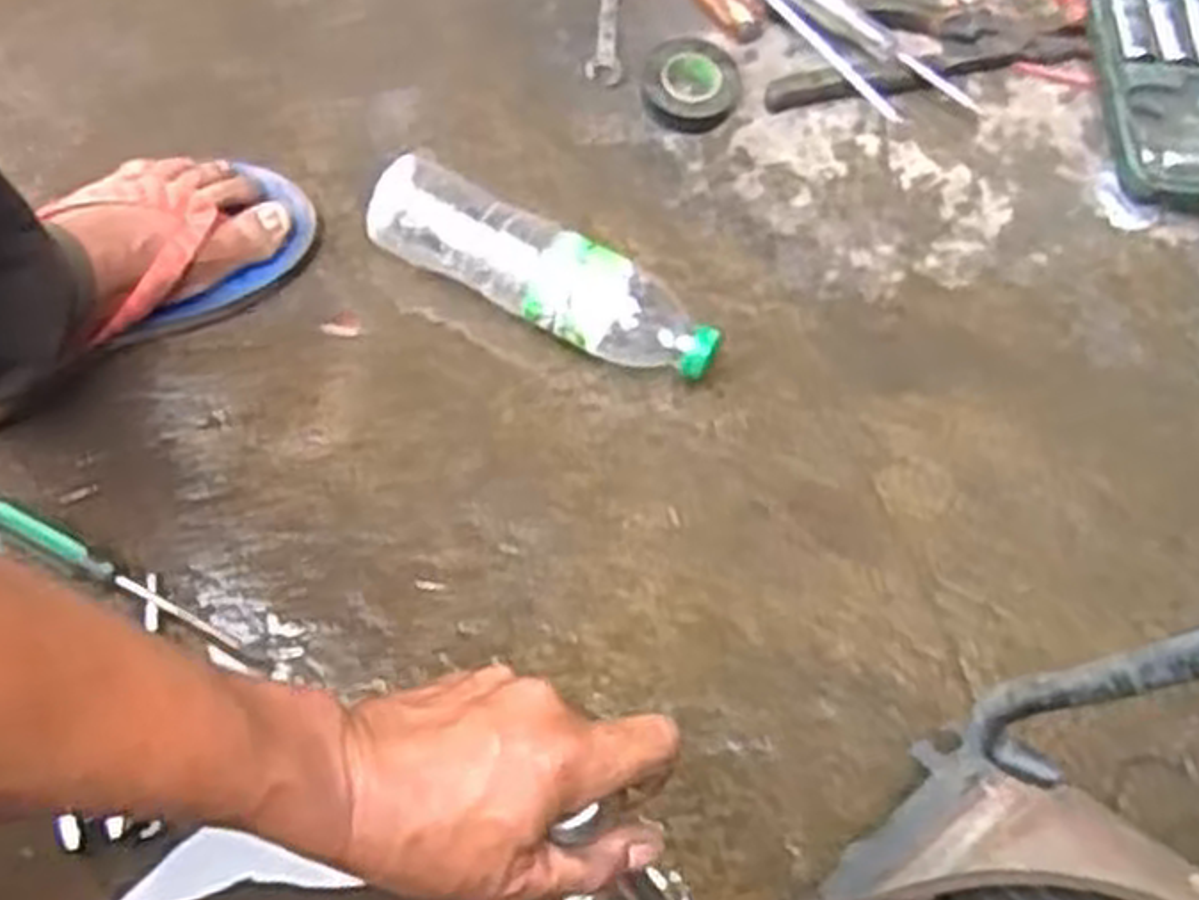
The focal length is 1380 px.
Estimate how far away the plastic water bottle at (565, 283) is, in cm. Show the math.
Edges: (372, 188), (714, 360)
True size: about 23.0 cm
Apparent size = sqrt((714 - 372)^2 + (360 - 188)^2) = 383 px
Depth = focal length * true size / apparent size = 1380 * 23.0 / 383 = 82.9 cm
